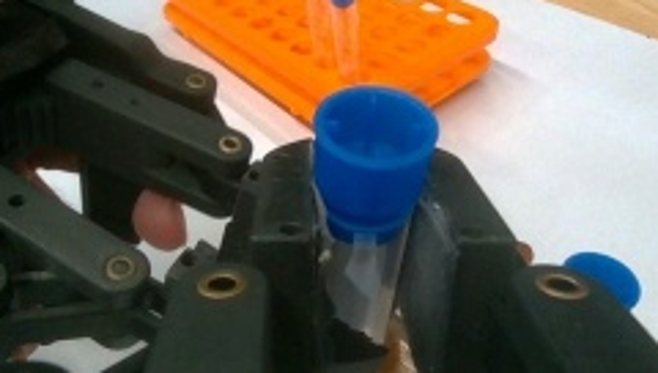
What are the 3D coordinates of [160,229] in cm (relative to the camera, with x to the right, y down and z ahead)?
(-4.2, 1.0, 14.6)

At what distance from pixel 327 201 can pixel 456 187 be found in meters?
0.020

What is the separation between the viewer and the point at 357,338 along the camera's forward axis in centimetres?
9.6

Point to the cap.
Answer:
(376, 154)

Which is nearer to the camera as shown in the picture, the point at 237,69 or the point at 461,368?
the point at 461,368

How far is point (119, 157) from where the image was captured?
0.447 ft

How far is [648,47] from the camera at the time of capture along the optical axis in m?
0.416

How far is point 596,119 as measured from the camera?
0.366 meters

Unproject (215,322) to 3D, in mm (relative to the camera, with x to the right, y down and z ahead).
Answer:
(-11, 13, 58)

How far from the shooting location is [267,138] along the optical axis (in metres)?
0.375

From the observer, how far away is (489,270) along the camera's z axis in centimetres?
7.4

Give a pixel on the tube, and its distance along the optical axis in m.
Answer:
(363,275), 0.083 m

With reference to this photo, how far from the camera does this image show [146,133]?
129 millimetres

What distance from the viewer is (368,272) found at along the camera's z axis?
0.083 meters

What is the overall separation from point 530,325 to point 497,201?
0.883 ft

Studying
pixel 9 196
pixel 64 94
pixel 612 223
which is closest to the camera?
pixel 9 196

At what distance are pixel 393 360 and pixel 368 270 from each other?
17.2cm

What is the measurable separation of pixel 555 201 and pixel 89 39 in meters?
0.258
